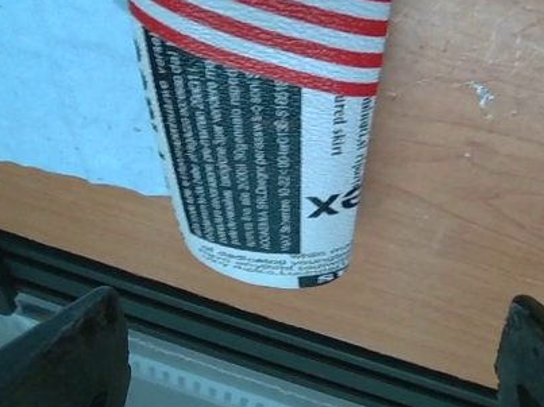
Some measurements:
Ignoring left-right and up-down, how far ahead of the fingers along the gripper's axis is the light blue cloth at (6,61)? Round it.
0.11 m.
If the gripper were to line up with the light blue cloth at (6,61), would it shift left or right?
Left.
